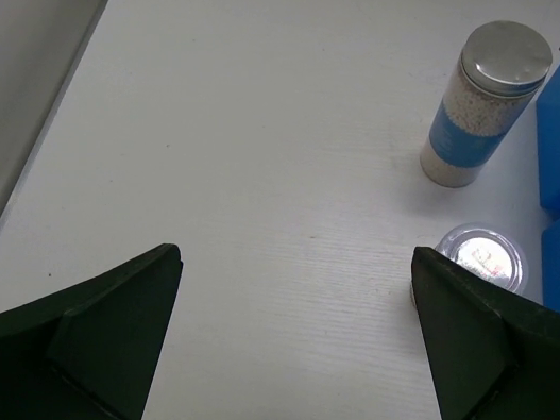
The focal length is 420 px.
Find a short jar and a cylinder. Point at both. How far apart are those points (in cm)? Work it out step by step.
Short jar: at (485, 255), depth: about 27.9 cm
Cylinder: at (487, 108), depth: about 29.5 cm
Offset in the image plane: about 10.3 cm
Depth offset = 29.5 - 27.9 = 1.6 cm
Total distance = sqrt(offset in the image plane^2 + depth offset^2) = sqrt(10.3^2 + 1.6^2) = 10.4 cm
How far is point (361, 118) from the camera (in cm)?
44.1
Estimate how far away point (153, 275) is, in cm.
12.7
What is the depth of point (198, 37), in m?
0.498
